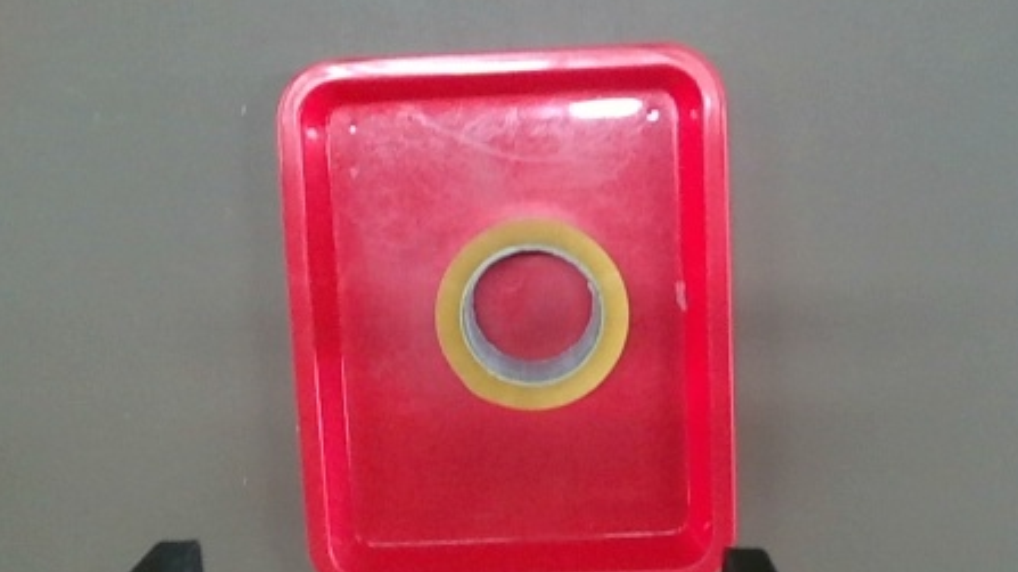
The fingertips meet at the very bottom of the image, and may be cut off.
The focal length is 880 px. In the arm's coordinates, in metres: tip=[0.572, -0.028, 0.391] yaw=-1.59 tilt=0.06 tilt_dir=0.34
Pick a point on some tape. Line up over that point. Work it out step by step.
Tape: at (502, 379)
Where the gripper would land: (519, 303)
Offset right in the picture ≈ -0.009 m
Offset up in the picture ≈ -0.038 m
Picture right, in the arm's axes = (cos(yaw), sin(yaw)) = (cos(-1.59), sin(-1.59)) = (-0.019, -1.000)
Picture up, in the arm's axes = (-sin(yaw), cos(yaw)) = (1.000, -0.019)
Move = offset right × picture right + offset up × picture up = -0.009 × (-0.019, -1.000) + (-0.038) × (1.000, -0.019) = (-0.038, 0.010) m
Target = tip + move = (0.572, -0.028) + (-0.038, 0.010) = (0.534, -0.018) m
Length of the move = √((-0.038)² + 0.010²) = 0.039 m
Lined up before the move (within 0.02 m)? 0.039 ≥ 0.02, so no
